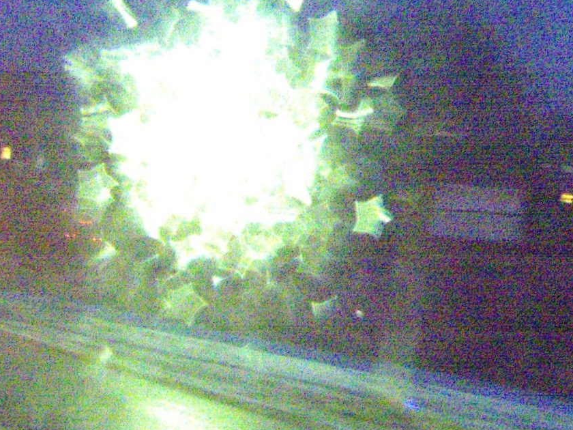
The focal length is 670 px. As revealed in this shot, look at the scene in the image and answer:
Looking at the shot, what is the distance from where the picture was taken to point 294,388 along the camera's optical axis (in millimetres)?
9923

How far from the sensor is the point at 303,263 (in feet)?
71.6

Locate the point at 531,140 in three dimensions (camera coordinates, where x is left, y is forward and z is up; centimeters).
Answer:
(-273, 752, 80)

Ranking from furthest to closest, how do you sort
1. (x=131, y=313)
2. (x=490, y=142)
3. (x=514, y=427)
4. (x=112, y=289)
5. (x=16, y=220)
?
1. (x=16, y=220)
2. (x=112, y=289)
3. (x=131, y=313)
4. (x=514, y=427)
5. (x=490, y=142)

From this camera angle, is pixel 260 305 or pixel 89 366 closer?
pixel 89 366

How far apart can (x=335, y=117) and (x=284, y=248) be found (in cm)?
1301

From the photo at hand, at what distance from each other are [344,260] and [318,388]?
11230mm

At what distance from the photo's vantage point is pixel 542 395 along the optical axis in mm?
15304

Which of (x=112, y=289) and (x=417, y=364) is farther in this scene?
(x=112, y=289)

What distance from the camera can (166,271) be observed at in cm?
2339

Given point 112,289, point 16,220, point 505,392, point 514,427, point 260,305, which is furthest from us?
point 16,220

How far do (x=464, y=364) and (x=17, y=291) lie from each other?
571 inches

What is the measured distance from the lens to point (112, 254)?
79.3 ft

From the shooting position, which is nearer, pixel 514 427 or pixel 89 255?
pixel 514 427

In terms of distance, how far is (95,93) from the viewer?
5153cm

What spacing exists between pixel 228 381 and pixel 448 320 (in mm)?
11915

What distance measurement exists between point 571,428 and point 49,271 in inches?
784

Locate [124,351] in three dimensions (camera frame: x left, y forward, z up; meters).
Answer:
(2.60, 10.75, -2.11)

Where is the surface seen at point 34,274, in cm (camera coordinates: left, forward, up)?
(926, 2495, -214)

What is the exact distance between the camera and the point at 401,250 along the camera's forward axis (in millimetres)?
20828

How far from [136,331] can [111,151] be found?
37.5m

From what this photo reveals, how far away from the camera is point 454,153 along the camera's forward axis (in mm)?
8254

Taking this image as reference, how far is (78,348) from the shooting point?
9895mm
